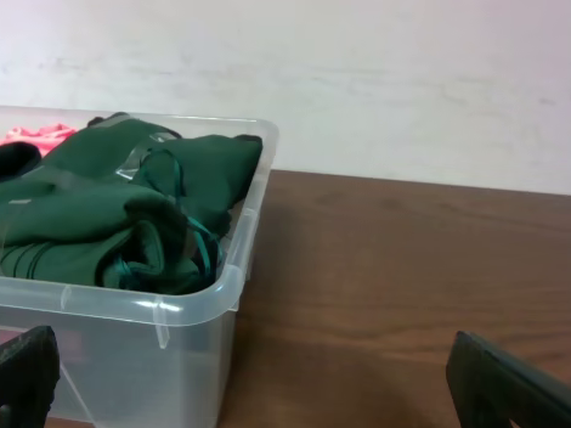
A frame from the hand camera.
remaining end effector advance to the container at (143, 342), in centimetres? 6.8
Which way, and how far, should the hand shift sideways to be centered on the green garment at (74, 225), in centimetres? 7.9 left
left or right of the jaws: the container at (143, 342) left
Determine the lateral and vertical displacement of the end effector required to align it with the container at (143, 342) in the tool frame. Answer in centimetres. 5.0 left, then 5.6 down
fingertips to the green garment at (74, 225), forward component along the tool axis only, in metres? 0.084
